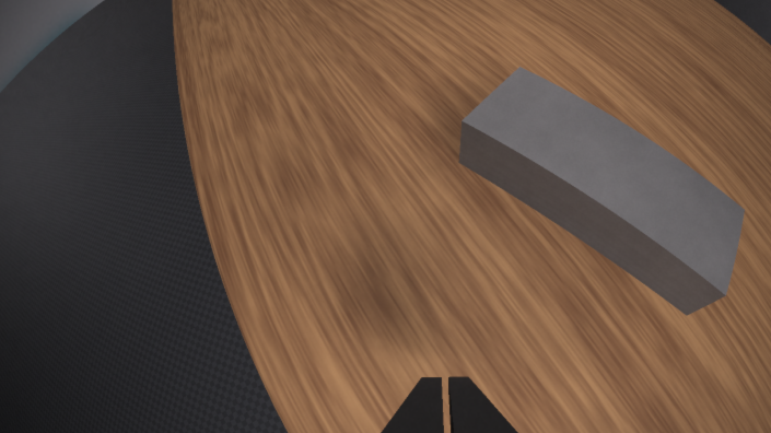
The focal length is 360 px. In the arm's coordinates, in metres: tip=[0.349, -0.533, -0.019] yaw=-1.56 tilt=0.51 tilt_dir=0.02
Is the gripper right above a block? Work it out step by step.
Block: at (606, 187)
Where the gripper would land: (444, 384)
Offset right in the image ~ 0.068 m
Offset up in the image ~ 0.073 m
Image right, in the arm's axes = (cos(yaw), sin(yaw)) = (cos(-1.56), sin(-1.56)) = (0.011, -1.000)
Image up, in the arm's axes = (-sin(yaw), cos(yaw)) = (1.000, 0.011)
Move = offset right * image right + offset up * image up = 0.068 * (0.011, -1.000) + 0.073 * (1.000, 0.011) = (0.074, -0.067) m
Target = tip + move = (0.349, -0.533) + (0.074, -0.067) = (0.423, -0.600) m
Length of the move = sqrt(0.074**2 + (-0.067)**2) = 0.100 m
Lined up (within 0.02 m)? 0.100 >= 0.02, so no
